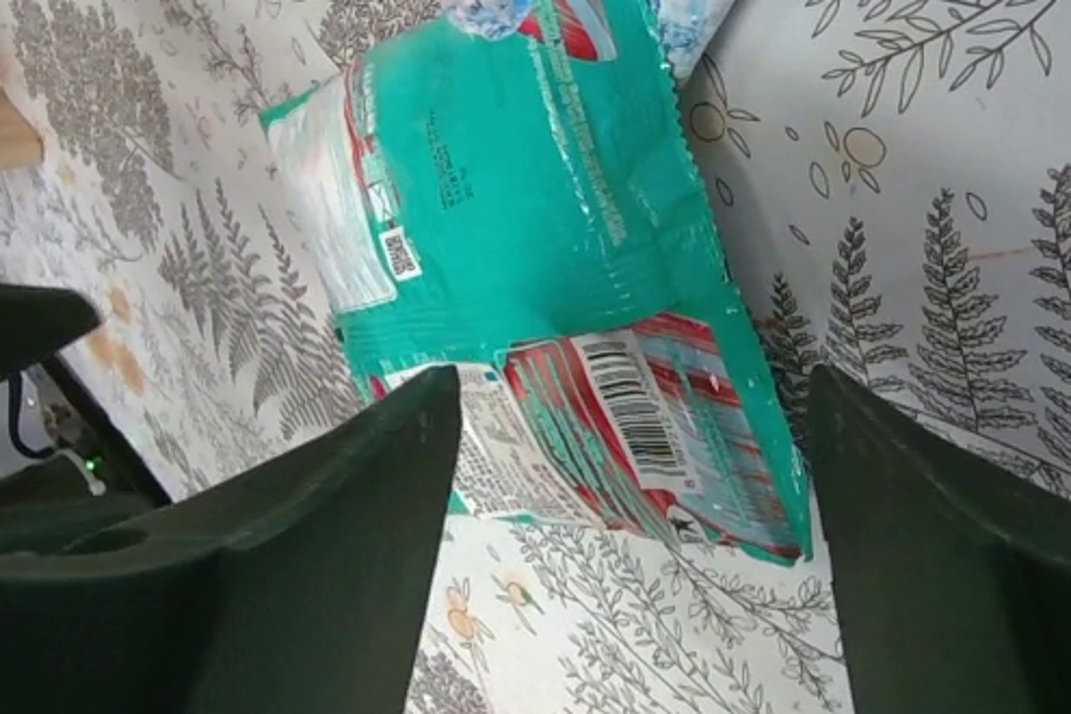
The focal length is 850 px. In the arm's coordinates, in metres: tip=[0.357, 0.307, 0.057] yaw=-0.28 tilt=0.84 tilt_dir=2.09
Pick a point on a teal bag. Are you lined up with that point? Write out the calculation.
Teal bag: at (505, 217)
Spot straight below the gripper: (677, 359)
Offset right in the image ≈ -0.036 m
Offset up in the image ≈ 0.024 m
Image right, in the arm's axes = (cos(yaw), sin(yaw)) = (cos(-0.28), sin(-0.28)) = (0.961, -0.276)
Image up, in the arm's axes = (-sin(yaw), cos(yaw)) = (0.276, 0.961)
Move = offset right · image right + offset up · image up = -0.036 · (0.961, -0.276) + 0.024 · (0.276, 0.961) = (-0.028, 0.033) m
New position = tip + move = (0.357, 0.307) + (-0.028, 0.033) = (0.329, 0.340) m
Distance to move = √((-0.028)² + 0.033²) = 0.043 m
Lined up (within 0.02 m)? 0.043 ≥ 0.02, so no
